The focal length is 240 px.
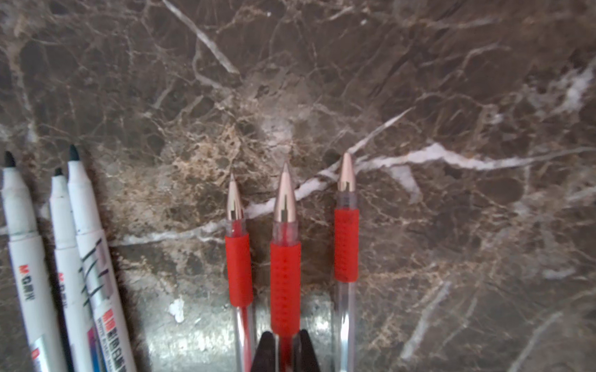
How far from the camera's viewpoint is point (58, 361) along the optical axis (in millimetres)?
99

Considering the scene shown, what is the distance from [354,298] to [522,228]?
0.083 m

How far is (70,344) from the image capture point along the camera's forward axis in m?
0.097

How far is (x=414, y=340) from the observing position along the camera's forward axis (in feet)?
0.383

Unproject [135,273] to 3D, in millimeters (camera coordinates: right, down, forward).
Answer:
(-77, 39, 105)

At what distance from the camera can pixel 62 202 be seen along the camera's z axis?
93mm

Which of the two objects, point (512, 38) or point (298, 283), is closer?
point (298, 283)

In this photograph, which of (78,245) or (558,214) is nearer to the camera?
(78,245)

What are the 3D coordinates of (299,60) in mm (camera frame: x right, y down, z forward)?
(0, -51, 103)

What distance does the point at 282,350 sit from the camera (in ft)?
0.280

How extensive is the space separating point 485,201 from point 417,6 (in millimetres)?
86

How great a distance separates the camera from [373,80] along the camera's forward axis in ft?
0.348

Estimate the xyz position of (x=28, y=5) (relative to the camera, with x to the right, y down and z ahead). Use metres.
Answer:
(-0.115, -0.072, 0.093)

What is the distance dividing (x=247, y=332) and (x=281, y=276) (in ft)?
0.132

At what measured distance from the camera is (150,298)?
10.6cm

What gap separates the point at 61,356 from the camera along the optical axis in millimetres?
100

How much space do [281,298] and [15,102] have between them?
0.140 meters

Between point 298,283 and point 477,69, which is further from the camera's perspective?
point 477,69

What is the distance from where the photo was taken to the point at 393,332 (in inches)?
4.53

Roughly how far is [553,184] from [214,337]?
6.71 inches
